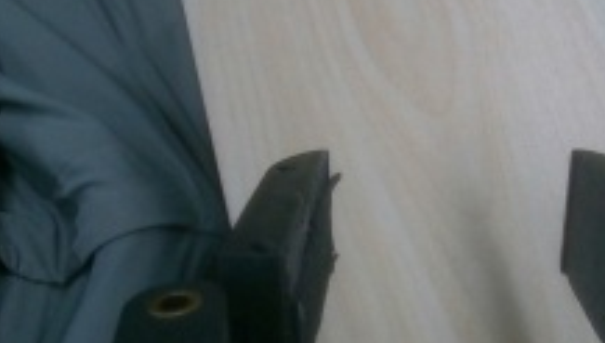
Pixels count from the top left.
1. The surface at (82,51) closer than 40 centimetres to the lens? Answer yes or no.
yes
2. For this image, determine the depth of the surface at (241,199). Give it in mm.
Maybe 169 millimetres.
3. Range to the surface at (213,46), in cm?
18.8 centimetres or so.
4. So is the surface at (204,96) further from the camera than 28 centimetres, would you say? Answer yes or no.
no
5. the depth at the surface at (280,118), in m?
Somewhere near 0.174 metres.
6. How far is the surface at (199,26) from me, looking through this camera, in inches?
Maybe 7.5 inches.
